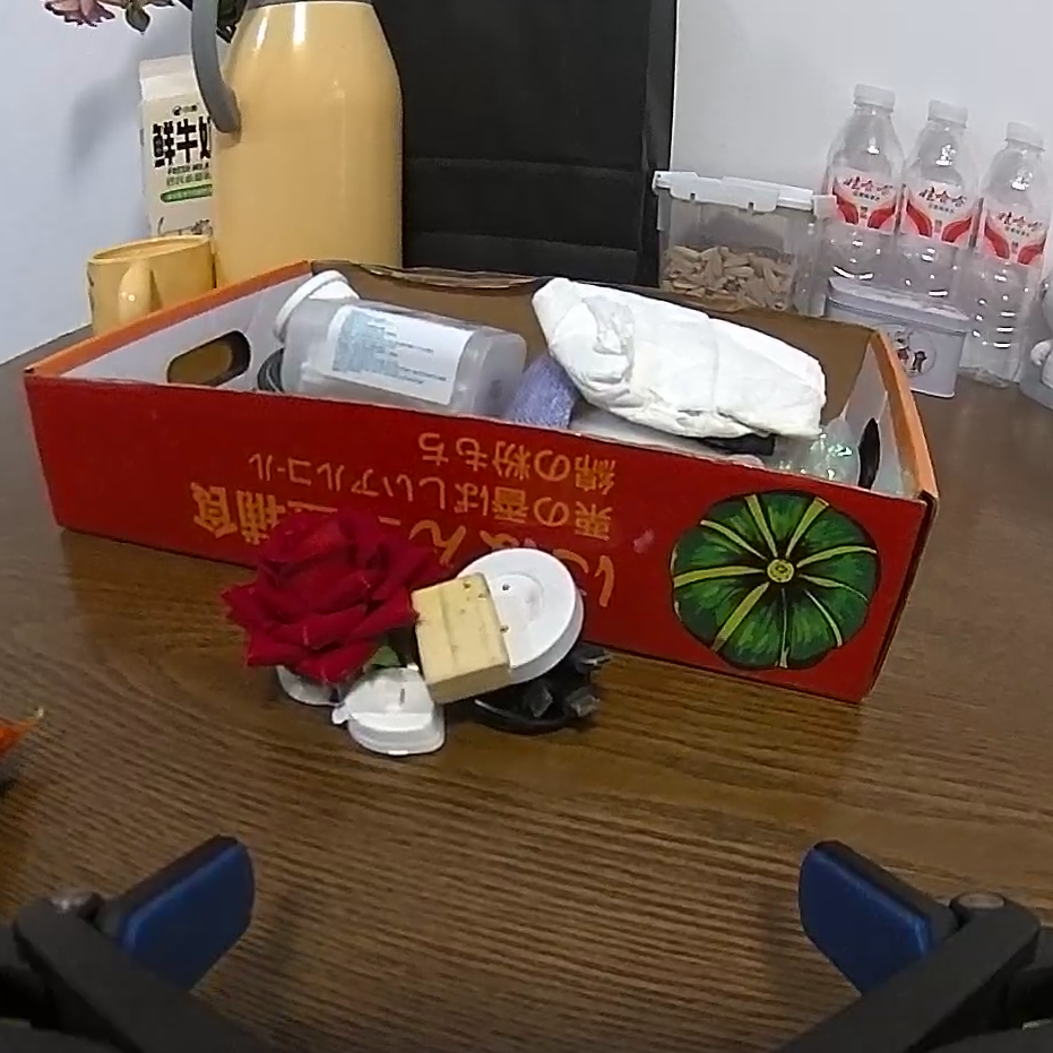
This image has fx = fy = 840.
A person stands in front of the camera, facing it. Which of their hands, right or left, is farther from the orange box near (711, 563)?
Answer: right
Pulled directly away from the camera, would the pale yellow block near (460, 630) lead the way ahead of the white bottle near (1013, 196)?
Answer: no
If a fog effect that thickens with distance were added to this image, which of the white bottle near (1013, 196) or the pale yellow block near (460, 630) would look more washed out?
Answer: the white bottle
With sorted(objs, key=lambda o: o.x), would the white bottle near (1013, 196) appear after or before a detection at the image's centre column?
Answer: after
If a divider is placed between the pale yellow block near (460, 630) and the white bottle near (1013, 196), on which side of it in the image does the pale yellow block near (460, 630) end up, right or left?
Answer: left
